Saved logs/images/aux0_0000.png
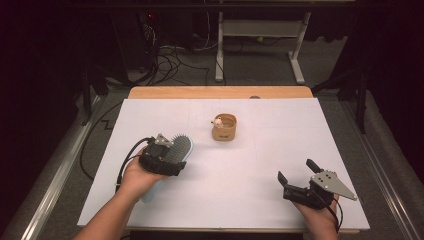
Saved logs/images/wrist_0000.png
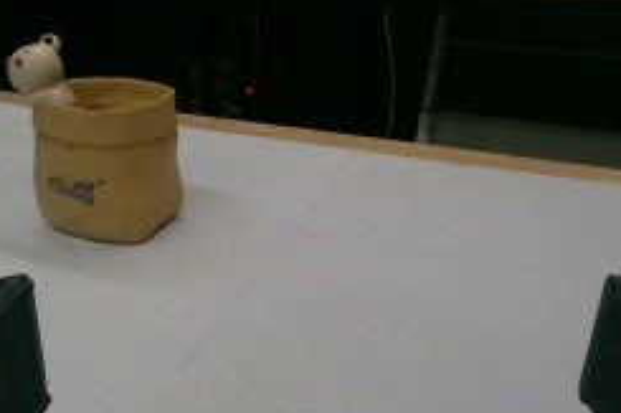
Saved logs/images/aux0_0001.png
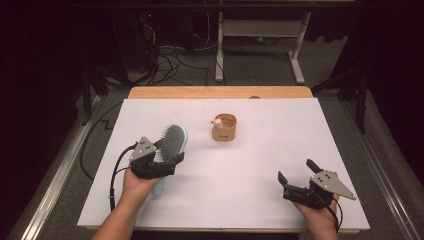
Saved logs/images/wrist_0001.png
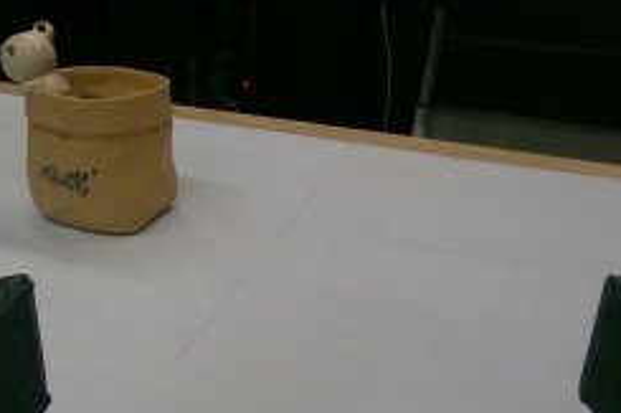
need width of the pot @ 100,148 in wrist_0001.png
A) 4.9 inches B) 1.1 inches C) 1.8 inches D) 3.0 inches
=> D)
